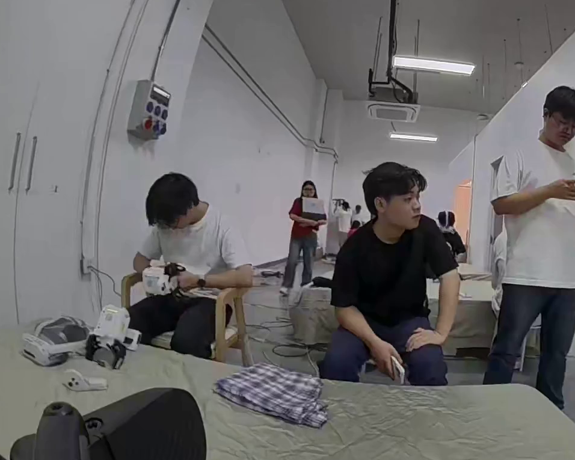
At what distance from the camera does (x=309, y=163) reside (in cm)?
925.4

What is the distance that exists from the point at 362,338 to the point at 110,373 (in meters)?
0.920

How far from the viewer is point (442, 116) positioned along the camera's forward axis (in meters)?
8.086

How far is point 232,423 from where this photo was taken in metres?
0.788

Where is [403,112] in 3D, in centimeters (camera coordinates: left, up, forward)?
(-219.7, 234.3, 622.3)

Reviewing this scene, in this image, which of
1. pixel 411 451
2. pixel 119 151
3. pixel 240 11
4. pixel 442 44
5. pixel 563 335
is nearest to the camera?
pixel 411 451

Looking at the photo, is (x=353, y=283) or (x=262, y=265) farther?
(x=262, y=265)

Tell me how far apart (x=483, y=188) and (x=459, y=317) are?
13.249 feet

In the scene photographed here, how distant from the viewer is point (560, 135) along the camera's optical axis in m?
1.106

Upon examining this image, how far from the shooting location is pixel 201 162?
15.343 ft

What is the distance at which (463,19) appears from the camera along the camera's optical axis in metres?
5.439

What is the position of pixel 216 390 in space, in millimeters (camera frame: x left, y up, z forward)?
(229, -458, 938)

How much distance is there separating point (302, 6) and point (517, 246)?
22.782 ft

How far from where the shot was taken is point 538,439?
569 mm

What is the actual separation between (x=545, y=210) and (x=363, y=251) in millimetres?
799

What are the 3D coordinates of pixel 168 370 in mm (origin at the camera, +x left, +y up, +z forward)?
(422, -456, 1070)

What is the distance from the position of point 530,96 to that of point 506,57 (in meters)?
4.258

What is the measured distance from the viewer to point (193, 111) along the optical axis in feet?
14.142

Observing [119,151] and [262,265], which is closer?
[119,151]

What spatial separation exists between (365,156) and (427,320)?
309.34 inches

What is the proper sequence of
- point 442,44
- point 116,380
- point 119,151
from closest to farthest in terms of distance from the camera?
point 116,380 < point 119,151 < point 442,44

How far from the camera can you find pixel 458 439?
25.78 inches
